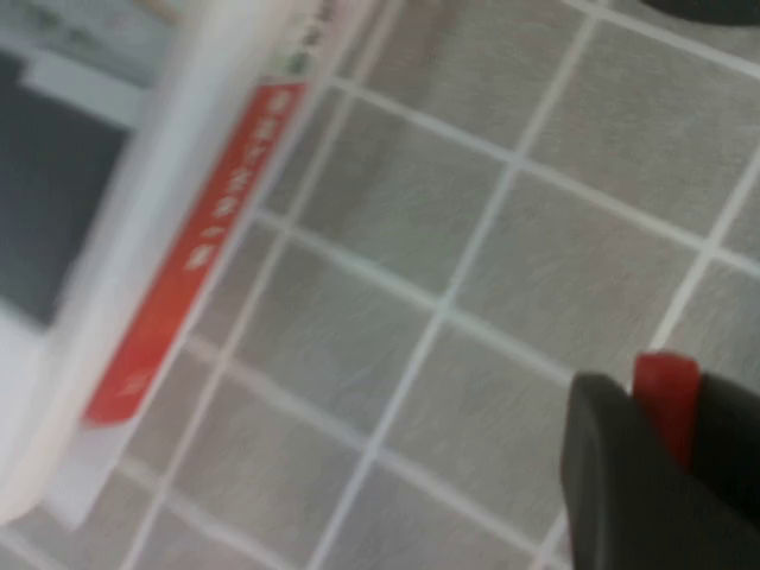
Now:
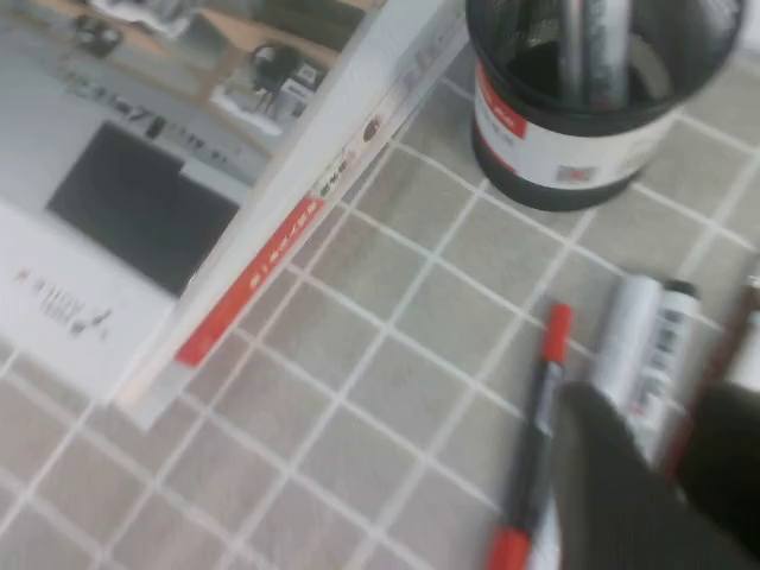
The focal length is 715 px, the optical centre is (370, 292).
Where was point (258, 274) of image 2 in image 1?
[202, 244]
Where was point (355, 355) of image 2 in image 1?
[393, 363]
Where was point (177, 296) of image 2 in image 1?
[47, 324]
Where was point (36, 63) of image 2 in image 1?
out of view
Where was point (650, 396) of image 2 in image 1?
out of view
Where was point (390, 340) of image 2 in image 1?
[448, 329]
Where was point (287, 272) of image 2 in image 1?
[259, 227]
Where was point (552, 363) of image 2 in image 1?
out of view
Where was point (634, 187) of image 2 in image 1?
out of view
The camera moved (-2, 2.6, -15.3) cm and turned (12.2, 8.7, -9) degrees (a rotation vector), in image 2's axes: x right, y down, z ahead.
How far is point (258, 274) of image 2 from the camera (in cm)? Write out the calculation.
Same point in image 1: (202, 244)
Lens distortion: small
Without the rotation = (202, 244) rotated by (-12.2, -8.7, 9) degrees = (79, 362)
Parallax in x = 79 - 258 = -179 px
Pixels from centre = 79 - 370 = -291 px
Depth = (focal length · move right - pixels from centre · move ahead) / parallax = (715 · (-2) - (-291) · (-15.3)) / (-179) = (-1430 - 4452.3) / (-179) = -5882.3 / (-179) = 32.9 cm
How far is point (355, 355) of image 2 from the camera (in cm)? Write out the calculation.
Same point in image 1: (393, 363)
Lens distortion: small
Without the rotation = (393, 363) rotated by (-12.2, -8.7, 9) degrees = (258, 518)
Parallax in y = 518 - 355 = 163 px
Pixels from centre = 518 - 292 = 226 px
Depth = (focal length · move down - pixels from centre · move ahead) / parallax = (715 · 2.6 - 226 · (-15.3)) / 163 = (1859 - (-3457.8)) / 163 = 5316.8 / 163 = 32.6 cm
